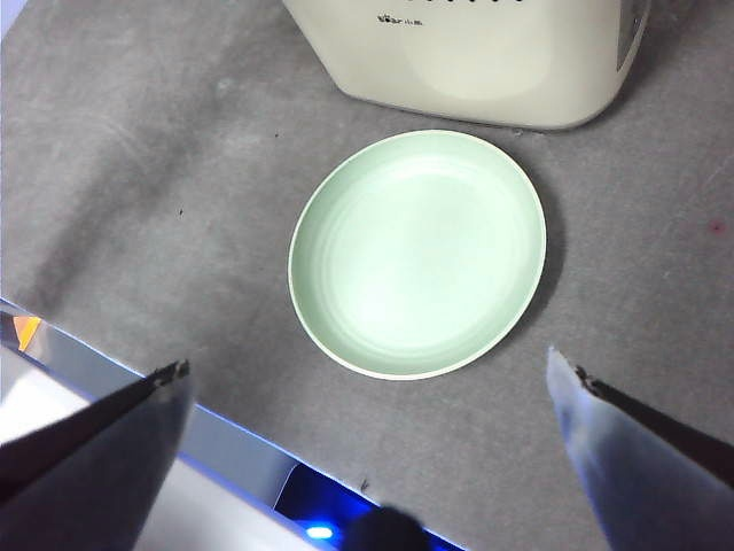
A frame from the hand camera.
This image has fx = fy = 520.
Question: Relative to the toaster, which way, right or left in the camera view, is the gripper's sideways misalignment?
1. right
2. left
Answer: 2.

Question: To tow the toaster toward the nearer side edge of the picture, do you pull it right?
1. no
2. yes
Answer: 2.

